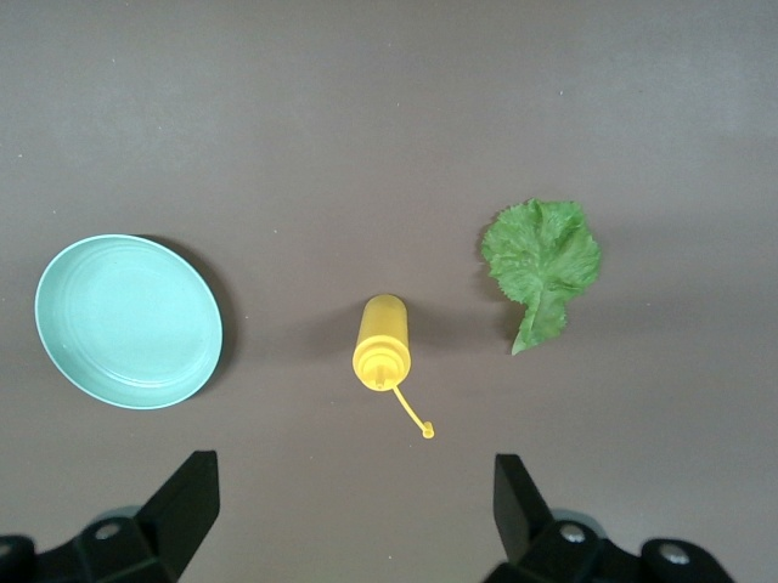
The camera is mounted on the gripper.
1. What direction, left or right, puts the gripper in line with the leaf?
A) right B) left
A) right
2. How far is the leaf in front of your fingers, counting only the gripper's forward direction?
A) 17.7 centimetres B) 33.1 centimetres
B) 33.1 centimetres
